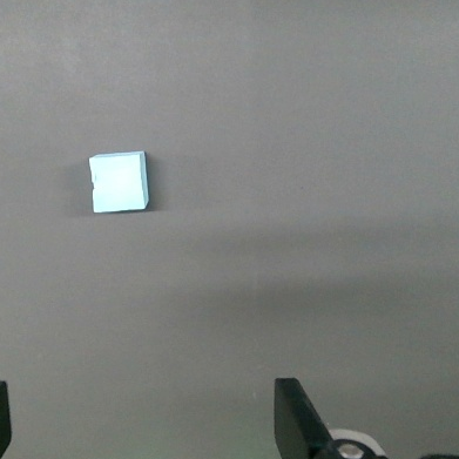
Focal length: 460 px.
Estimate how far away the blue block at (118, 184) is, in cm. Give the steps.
Physical span ≈ 6.6 cm
Edges: (116, 152), (121, 210)
Span in pixels = √((121 - 116)² + (210 - 152)²) = 58 px
Distance from the camera = focal length · physical span / span in pixels = 460 · 6.6 / 58 = 52.3 cm
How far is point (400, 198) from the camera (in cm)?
57.2
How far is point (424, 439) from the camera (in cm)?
65.9
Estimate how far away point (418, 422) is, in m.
0.652
